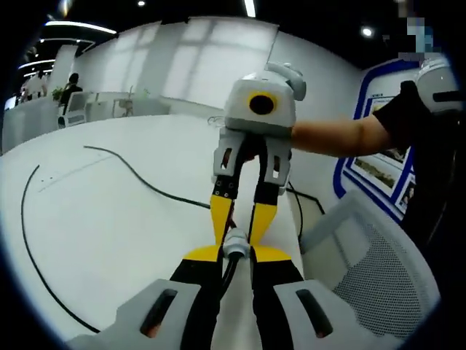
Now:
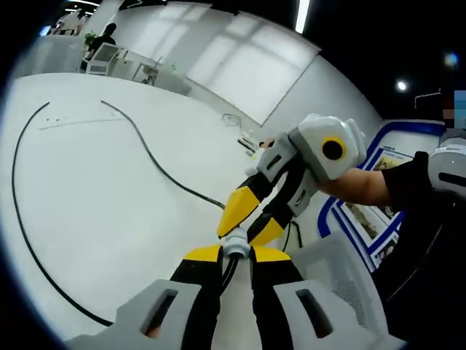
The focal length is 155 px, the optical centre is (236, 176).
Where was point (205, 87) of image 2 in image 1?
[183, 99]
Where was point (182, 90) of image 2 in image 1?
[162, 110]
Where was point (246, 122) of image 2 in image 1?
hidden
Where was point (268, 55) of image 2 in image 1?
[231, 49]
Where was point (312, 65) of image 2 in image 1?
[276, 43]
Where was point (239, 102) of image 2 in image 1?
[219, 102]
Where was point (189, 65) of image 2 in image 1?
[161, 85]
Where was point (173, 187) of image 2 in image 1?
[170, 201]
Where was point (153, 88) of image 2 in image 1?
[132, 118]
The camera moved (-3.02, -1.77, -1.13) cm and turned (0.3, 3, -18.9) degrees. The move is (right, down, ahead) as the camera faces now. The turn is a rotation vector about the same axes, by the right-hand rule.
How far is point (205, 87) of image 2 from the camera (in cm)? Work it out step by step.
Same point in image 1: (183, 99)
Lens distortion: too large to triangulate
Depth by eye ≈ 222.0 cm
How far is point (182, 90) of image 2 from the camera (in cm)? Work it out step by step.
Same point in image 1: (162, 110)
Lens distortion: too large to triangulate
Depth by eye ≈ 205.0 cm
